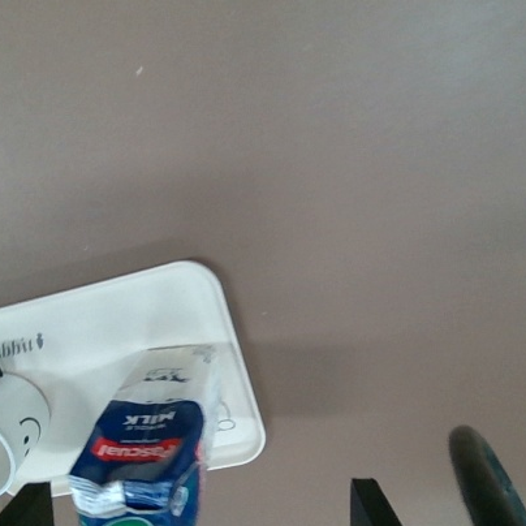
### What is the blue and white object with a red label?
A milk carton

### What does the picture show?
A milk carton and a white cup with a drawn face are on a white tray on a plain grey-brown surface, with dark gripper parts and a dark rounded object at the bottom edge.

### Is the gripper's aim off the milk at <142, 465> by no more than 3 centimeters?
no

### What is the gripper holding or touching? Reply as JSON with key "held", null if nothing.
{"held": null}

